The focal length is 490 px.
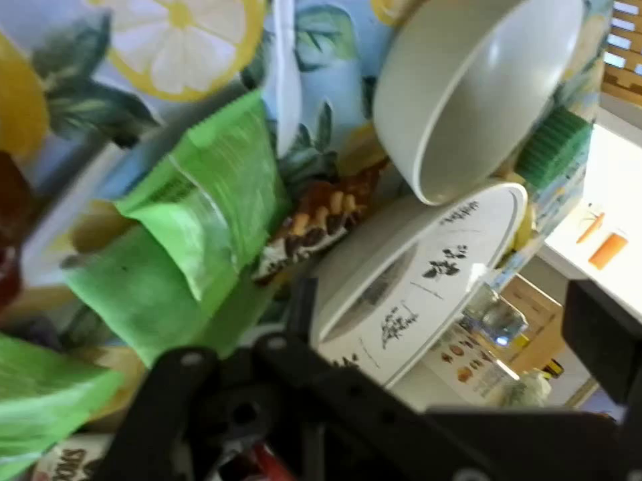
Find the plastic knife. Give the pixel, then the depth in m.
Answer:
(286, 80), 0.246 m

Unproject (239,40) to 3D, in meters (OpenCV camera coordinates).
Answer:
(-0.035, -0.086, 0.214)

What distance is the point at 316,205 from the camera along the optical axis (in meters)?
0.31

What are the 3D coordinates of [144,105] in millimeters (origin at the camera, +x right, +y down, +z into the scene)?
(-71, -55, 204)

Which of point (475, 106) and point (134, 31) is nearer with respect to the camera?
point (134, 31)

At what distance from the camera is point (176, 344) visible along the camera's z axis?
27.6 centimetres

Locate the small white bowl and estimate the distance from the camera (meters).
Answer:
(402, 99), 0.264 meters

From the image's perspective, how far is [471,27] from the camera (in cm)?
24.0

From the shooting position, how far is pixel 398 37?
0.899 feet

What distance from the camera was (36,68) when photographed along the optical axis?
0.552 feet

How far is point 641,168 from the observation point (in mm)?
2942

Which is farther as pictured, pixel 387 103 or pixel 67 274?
pixel 387 103

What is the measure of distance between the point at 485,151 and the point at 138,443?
1.020 feet

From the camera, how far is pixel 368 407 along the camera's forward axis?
8.8 centimetres

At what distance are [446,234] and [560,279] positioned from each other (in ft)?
10.37

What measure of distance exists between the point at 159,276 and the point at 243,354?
0.471ft

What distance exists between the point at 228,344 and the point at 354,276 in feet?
0.30

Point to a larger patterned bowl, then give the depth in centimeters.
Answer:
(451,267), 53.3 centimeters

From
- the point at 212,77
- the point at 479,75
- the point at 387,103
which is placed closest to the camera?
the point at 212,77

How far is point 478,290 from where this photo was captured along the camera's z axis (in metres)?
0.60
